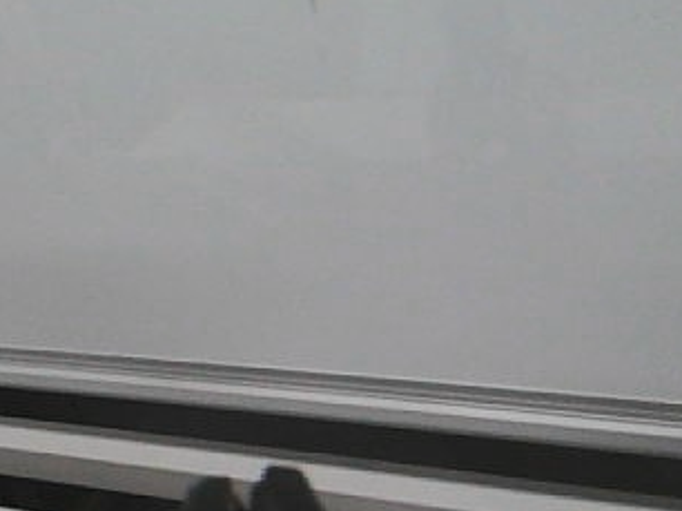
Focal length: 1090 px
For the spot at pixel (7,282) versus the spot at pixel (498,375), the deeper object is the spot at pixel (7,282).
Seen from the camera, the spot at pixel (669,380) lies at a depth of thirty-four centimetres.
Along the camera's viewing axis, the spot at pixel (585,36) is twenty-nine centimetres out.
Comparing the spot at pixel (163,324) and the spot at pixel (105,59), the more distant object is the spot at pixel (163,324).
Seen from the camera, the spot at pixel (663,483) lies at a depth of thirty-seven centimetres.
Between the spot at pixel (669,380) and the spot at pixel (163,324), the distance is eighteen centimetres.
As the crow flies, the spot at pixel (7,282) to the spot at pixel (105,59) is twelve centimetres.
